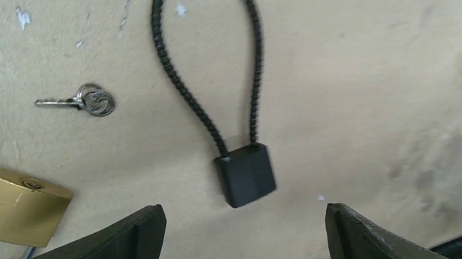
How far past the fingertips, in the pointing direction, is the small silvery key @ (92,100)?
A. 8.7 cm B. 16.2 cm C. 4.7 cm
C
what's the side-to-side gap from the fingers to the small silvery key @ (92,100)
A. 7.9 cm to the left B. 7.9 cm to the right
A
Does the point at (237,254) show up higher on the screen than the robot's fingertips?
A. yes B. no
B
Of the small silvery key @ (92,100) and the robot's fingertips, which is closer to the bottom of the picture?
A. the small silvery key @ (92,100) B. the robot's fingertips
B
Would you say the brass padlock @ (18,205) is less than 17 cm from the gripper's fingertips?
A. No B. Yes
B
